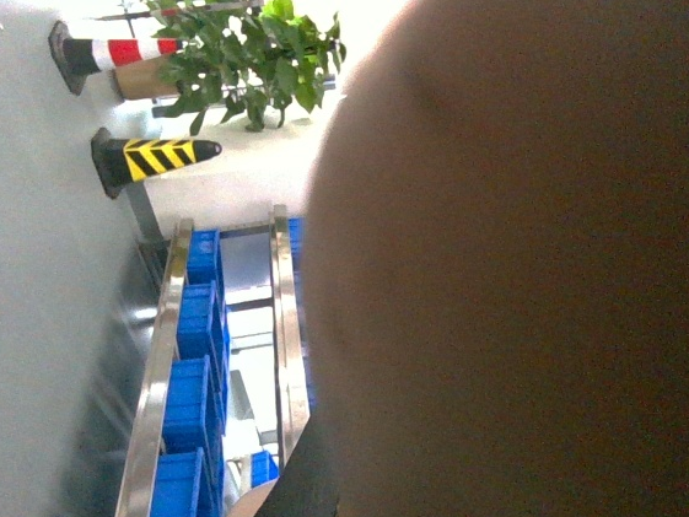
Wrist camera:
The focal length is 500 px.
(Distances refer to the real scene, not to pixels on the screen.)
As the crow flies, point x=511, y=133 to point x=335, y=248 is three centimetres.
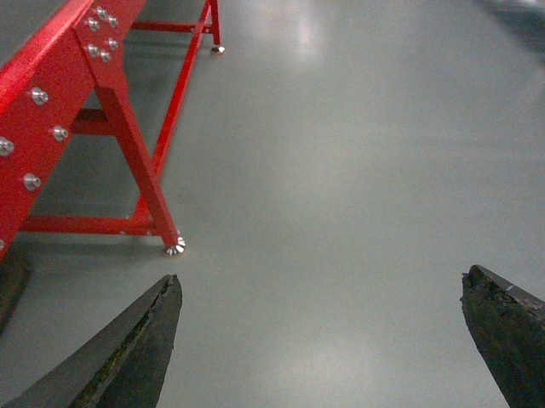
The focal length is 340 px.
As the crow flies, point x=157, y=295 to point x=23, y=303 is one hundred eighteen centimetres.
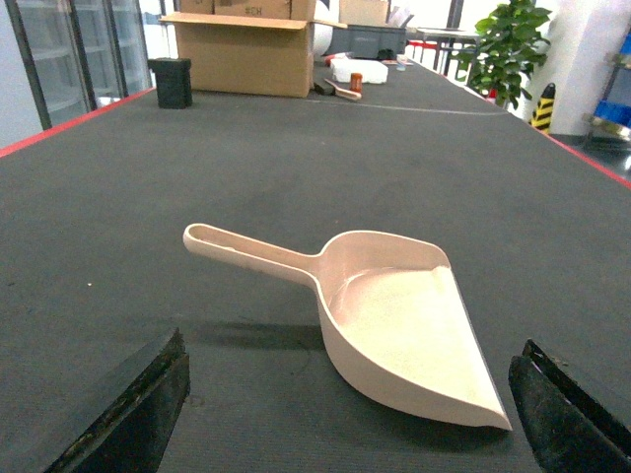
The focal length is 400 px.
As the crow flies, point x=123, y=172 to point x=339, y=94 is ninety-five centimetres.
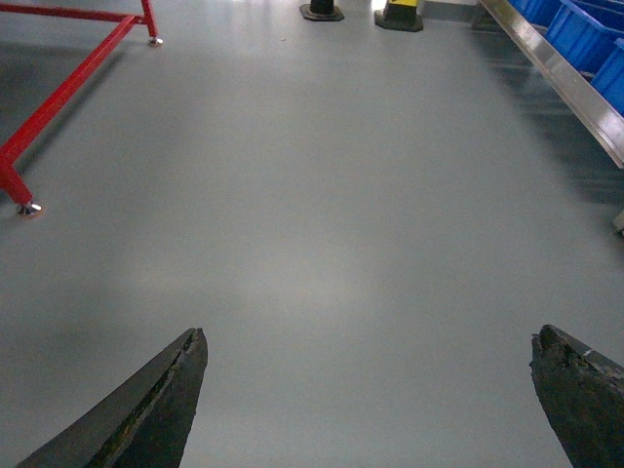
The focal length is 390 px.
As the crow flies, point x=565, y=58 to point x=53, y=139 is two hundred twelve centimetres.
